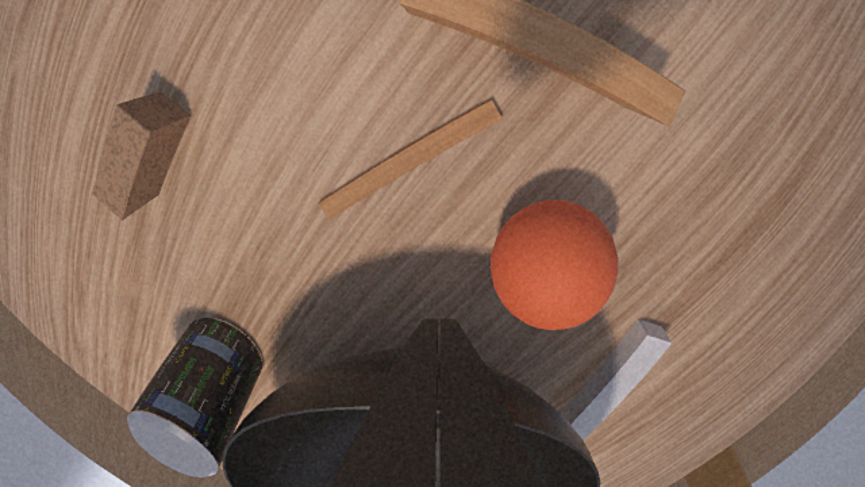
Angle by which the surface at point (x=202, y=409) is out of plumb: 0°
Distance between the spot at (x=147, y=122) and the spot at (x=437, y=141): 16.5 cm
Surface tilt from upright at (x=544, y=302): 68°
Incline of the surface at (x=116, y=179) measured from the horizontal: 0°
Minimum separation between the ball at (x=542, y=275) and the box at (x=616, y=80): 5.8 cm
